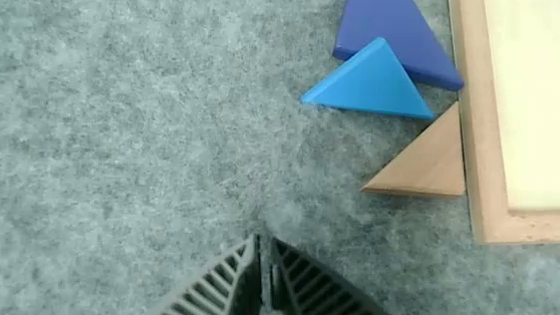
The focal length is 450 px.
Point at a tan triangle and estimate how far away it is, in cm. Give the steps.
Pixel: (428, 165)
Edges: (408, 144), (456, 196)
Apparent size = √((456 − 408)² + (196 − 144)²) = 71 px
Real size ≈ 2.4 cm
Depth = focal length × real size ÷ apparent size = 450 × 2.4 ÷ 71 = 15.2 cm
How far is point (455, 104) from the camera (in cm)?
15.9
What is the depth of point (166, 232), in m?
0.14
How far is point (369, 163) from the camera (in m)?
0.15
